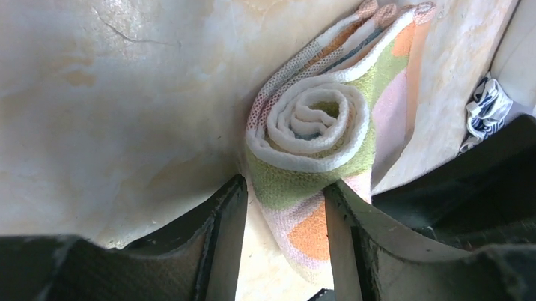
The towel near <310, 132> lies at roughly 5.2 inches from the camera.
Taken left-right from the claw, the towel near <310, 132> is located 0.4 inches to the right.
